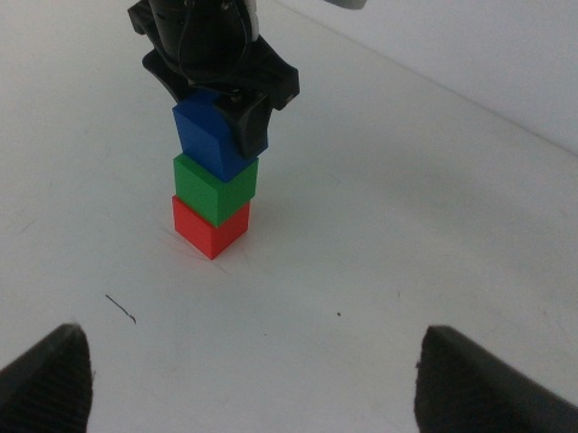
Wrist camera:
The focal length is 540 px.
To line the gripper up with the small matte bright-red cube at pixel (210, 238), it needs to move 2.4 cm left.
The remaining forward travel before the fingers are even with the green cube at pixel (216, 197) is 30.8 cm.
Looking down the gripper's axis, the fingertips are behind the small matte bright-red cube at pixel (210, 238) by 34.6 cm.
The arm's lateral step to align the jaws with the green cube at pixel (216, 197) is 1.7 cm left.
